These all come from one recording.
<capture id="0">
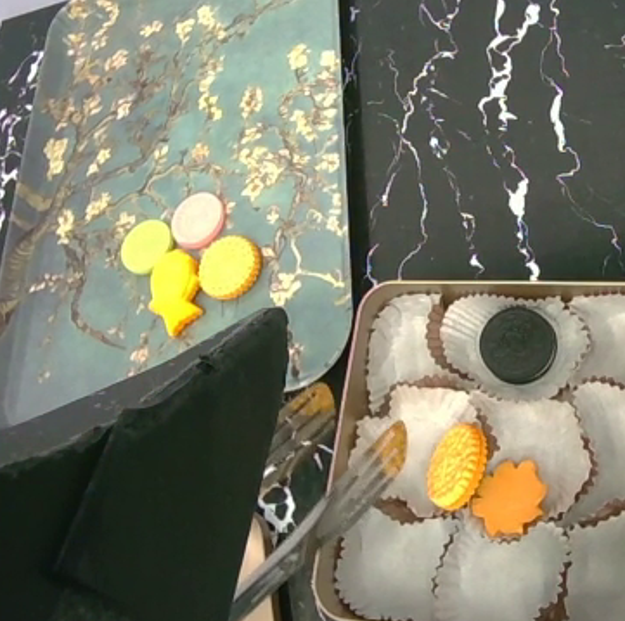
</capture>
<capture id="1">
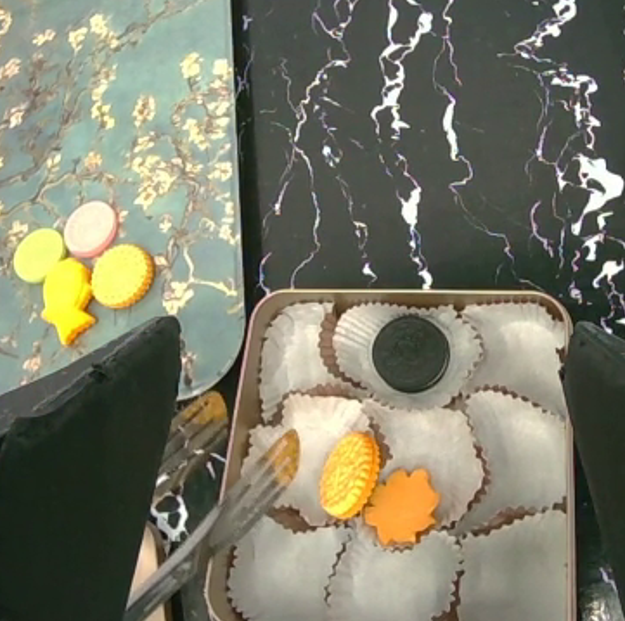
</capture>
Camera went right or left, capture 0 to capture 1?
Right.

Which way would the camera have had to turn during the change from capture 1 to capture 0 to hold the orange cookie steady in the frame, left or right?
Right.

